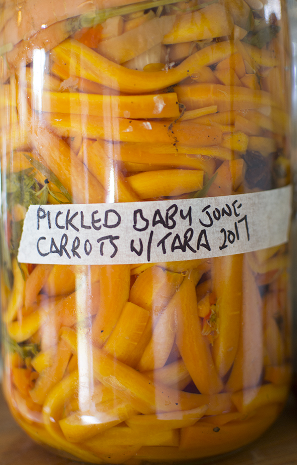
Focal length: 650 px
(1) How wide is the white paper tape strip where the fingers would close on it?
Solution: roughly 23 millimeters
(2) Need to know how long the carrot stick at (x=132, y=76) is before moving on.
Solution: Roughly 68 millimeters.
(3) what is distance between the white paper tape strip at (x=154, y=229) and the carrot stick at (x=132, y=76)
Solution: ~58 millimeters
